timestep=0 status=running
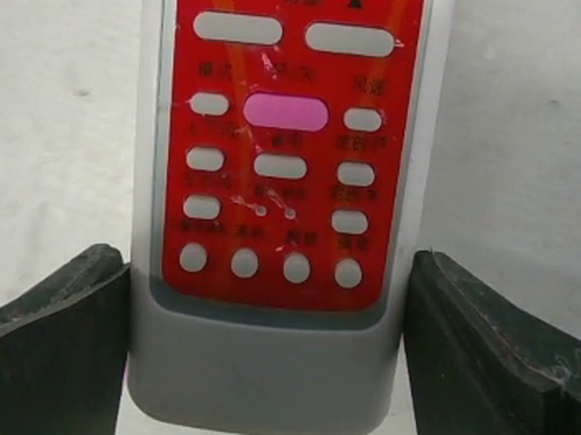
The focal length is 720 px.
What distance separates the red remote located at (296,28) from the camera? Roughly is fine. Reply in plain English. Approximately 5 inches.
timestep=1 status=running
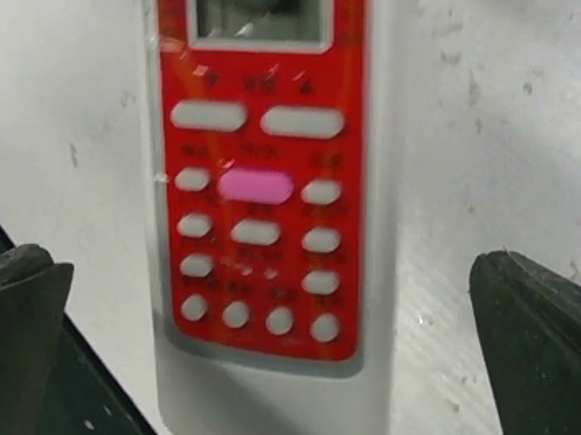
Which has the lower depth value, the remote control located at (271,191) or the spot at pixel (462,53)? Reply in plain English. the remote control located at (271,191)
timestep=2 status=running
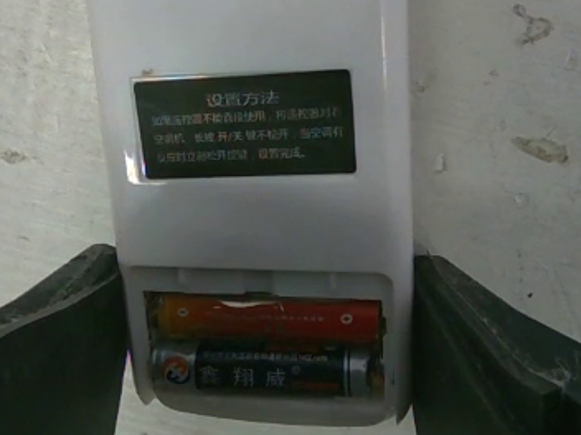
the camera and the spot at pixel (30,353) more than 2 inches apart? Yes
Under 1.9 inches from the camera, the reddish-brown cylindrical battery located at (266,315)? No
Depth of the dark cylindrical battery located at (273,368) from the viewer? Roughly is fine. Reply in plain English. Approximately 5 inches.
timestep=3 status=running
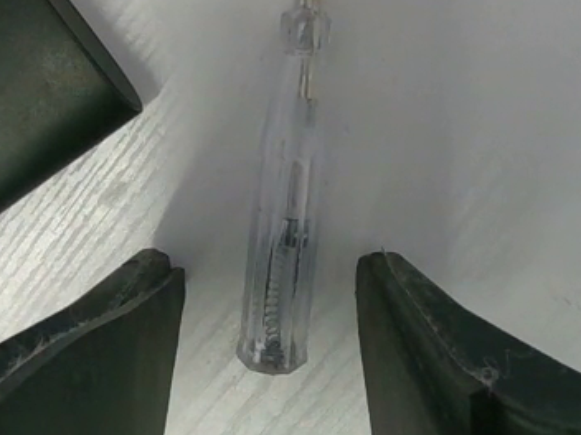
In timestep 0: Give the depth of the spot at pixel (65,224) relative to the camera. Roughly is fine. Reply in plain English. Somewhere near 8 inches.
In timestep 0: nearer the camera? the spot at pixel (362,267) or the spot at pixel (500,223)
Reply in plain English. the spot at pixel (362,267)
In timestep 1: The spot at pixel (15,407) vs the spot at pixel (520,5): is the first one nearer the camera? Yes
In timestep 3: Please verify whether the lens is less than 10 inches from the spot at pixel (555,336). Yes
